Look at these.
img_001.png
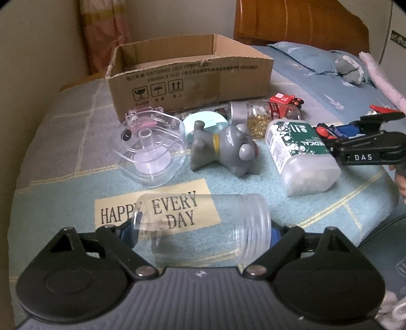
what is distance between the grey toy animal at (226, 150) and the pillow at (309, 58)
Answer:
approximately 1.045 m
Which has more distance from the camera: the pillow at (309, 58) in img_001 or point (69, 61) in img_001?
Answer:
the pillow at (309, 58) in img_001
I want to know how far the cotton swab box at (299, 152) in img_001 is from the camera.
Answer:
approximately 0.164 m
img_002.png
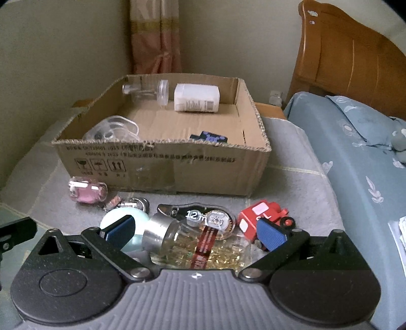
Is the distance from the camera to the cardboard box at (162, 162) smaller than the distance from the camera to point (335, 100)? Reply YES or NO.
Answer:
YES
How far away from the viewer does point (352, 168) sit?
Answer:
approximately 0.457 m
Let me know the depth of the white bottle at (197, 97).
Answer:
approximately 0.323 m
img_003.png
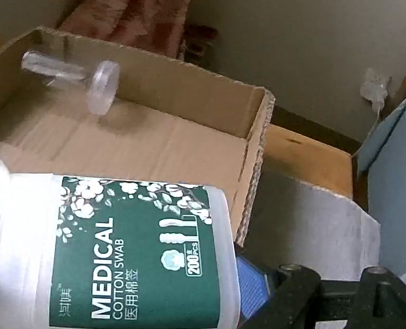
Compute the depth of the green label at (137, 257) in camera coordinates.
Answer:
approximately 0.113 m
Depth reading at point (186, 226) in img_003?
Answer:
approximately 0.124 m
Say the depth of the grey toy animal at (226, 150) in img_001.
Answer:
approximately 0.179 m
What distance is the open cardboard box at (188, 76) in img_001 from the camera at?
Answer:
approximately 0.231 m
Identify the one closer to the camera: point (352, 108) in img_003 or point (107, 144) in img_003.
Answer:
point (107, 144) in img_003
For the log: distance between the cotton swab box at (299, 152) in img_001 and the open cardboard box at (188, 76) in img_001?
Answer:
approximately 0.170 m
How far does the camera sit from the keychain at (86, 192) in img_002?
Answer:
approximately 0.205 m
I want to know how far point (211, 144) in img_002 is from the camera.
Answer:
approximately 0.173 m
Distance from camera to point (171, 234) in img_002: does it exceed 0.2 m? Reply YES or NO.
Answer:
NO
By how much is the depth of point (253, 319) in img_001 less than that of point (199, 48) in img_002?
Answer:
0.925 m
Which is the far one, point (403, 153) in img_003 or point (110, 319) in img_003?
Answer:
point (403, 153) in img_003
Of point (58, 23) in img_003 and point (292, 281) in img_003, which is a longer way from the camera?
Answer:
point (58, 23) in img_003
